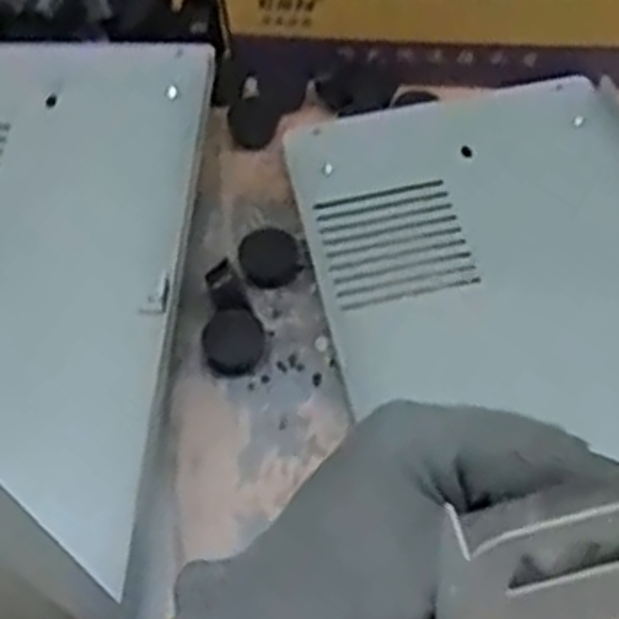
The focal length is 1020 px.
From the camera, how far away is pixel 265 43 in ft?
1.622

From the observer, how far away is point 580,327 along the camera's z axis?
400 mm

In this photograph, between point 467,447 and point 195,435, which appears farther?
point 195,435

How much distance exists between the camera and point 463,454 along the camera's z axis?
0.276m

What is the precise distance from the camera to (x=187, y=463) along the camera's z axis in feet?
1.303

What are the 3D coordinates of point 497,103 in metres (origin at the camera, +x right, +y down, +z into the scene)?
(0.089, -0.098, 0.476)

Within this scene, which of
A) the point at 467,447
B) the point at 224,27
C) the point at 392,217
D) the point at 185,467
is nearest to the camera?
the point at 467,447

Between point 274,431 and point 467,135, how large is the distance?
0.168 metres

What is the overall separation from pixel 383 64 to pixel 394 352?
0.156 m

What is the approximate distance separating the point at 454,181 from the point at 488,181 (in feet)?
0.049

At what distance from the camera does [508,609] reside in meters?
0.259

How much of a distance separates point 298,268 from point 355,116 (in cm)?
8.8

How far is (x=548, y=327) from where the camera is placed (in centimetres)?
40.3

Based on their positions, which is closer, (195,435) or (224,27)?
(195,435)

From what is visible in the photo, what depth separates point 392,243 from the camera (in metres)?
0.433

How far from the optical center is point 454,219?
437mm

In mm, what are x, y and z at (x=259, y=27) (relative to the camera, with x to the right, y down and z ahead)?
(-24, -134, 483)

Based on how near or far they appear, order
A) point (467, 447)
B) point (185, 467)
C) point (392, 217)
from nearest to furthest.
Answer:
point (467, 447) → point (185, 467) → point (392, 217)

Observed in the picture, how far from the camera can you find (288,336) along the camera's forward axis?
0.424 metres

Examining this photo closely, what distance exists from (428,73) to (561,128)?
7.2 centimetres

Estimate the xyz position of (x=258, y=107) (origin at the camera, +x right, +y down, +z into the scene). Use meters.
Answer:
(-0.025, -0.098, 0.491)

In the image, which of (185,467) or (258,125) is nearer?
(185,467)

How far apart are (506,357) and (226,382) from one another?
4.42 inches
